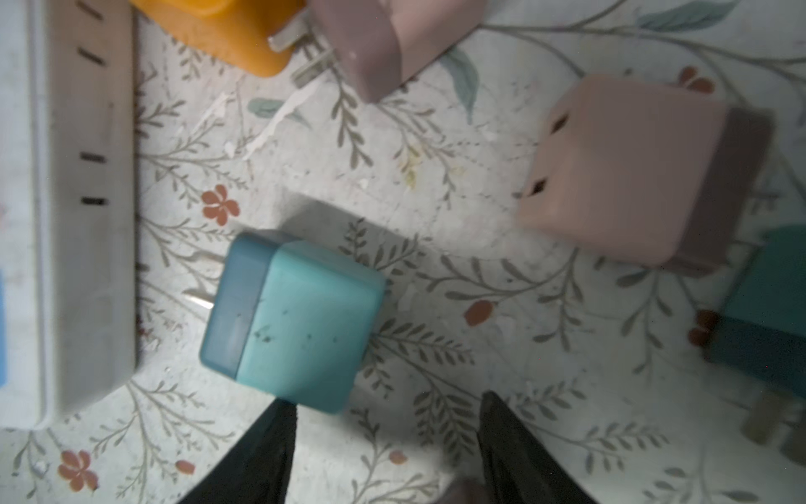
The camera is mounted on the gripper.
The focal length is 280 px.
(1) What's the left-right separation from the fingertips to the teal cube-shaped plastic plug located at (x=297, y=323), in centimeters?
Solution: left by 2.8 centimeters
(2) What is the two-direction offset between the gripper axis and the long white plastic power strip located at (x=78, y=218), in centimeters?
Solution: left by 9.8 centimeters; up by 5.6 centimeters
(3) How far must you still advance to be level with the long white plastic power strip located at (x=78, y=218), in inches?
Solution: 0.8 inches
